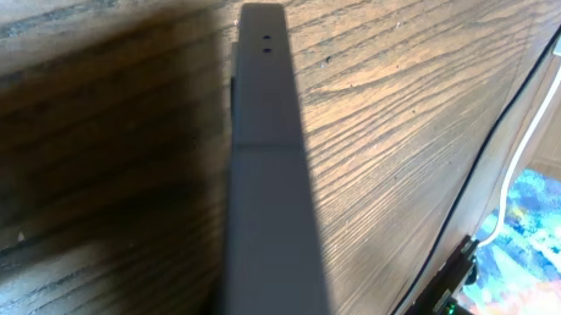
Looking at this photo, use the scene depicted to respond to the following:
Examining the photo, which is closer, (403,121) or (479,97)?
(403,121)

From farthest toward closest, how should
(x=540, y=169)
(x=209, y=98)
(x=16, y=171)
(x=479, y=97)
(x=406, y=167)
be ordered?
(x=540, y=169) > (x=479, y=97) > (x=406, y=167) > (x=209, y=98) > (x=16, y=171)

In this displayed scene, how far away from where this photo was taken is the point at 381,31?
0.141 meters

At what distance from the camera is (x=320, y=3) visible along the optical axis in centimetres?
10.9

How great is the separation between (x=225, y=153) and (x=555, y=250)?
110.2 cm

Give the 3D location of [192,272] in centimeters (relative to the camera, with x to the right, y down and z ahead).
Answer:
(-2.6, 3.5, 11.8)

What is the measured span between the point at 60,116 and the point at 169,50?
0.080 ft

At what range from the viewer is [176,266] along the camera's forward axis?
11.1 centimetres

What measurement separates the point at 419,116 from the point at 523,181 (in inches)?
34.82

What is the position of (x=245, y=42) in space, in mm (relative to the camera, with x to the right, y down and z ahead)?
(-7, -23, 80)

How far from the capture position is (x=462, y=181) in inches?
14.96

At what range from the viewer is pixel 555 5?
0.352m

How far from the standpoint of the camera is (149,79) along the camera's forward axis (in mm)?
78

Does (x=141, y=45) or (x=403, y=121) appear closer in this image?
(x=141, y=45)

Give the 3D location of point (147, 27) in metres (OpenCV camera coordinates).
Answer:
(-0.025, -0.024, 0.073)

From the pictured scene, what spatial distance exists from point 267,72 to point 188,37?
0.065ft

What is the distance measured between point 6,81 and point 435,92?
0.653 feet

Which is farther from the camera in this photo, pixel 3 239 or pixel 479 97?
pixel 479 97

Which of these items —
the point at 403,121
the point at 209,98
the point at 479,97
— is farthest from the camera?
the point at 479,97

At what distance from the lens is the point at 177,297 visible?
0.118 meters

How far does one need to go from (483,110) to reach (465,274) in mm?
309

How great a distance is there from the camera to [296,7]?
102 millimetres

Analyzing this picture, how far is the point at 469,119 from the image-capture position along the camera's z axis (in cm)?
29.5
